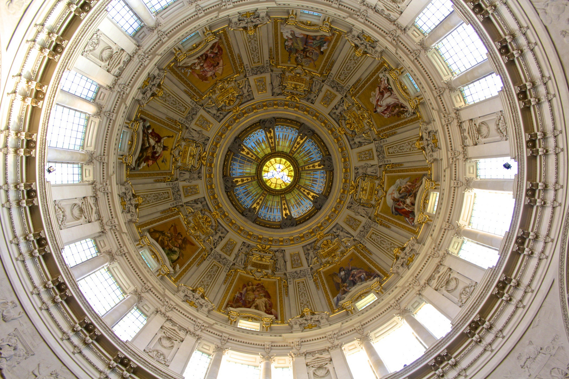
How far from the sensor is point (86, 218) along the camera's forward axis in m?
21.0

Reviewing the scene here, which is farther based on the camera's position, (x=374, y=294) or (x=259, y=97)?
(x=259, y=97)

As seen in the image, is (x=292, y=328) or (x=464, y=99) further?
(x=292, y=328)

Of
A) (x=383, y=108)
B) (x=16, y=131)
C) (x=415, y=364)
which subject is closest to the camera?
(x=16, y=131)

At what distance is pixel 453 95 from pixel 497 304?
12745 millimetres

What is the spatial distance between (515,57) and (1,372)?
2701 centimetres

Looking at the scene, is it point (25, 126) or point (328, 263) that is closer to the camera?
point (25, 126)

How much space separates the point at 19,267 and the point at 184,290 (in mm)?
11821

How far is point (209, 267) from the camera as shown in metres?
30.7

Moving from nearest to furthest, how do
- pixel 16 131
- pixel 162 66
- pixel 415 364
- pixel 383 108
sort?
pixel 16 131
pixel 415 364
pixel 162 66
pixel 383 108

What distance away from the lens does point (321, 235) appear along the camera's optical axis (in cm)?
3341

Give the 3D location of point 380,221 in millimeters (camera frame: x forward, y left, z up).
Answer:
(31016, -8937, -2957)

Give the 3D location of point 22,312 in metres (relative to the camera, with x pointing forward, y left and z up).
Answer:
(15.41, 12.12, -5.69)

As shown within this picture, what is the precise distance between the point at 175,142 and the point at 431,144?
2138 cm

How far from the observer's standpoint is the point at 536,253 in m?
16.5

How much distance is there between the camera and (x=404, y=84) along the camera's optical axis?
2434cm

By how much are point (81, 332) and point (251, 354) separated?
1134cm

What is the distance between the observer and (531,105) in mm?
15820

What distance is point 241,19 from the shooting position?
75.0 ft

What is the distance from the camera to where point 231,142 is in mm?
33688

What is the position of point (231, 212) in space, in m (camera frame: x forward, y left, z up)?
(34.22, 5.39, -2.40)

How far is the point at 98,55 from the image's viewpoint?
757 inches

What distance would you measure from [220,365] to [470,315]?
15.8 meters
